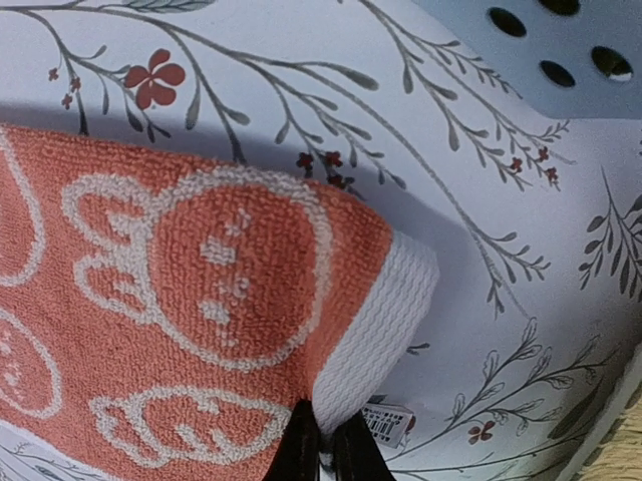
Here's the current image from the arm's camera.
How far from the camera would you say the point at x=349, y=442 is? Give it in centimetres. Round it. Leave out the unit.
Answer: 7
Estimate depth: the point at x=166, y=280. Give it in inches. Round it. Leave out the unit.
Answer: 3
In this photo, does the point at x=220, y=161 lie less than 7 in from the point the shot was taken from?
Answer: Yes.
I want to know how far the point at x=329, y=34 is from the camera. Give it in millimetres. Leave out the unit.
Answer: 71
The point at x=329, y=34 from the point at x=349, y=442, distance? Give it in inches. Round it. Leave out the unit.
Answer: 4
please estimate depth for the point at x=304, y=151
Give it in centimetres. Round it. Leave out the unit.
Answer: 8
